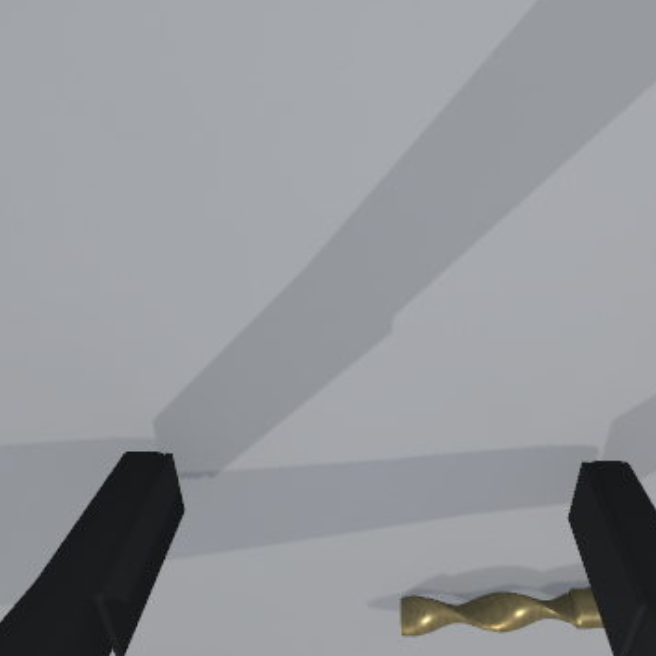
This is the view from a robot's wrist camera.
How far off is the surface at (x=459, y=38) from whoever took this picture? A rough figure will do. 8 centimetres
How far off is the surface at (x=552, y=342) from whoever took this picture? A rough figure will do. 11 centimetres
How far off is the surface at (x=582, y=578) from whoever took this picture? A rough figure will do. 14 centimetres
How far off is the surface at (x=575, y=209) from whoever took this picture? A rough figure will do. 9 centimetres
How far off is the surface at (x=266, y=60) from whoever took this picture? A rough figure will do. 9 centimetres
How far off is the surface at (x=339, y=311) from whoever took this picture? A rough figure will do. 11 centimetres
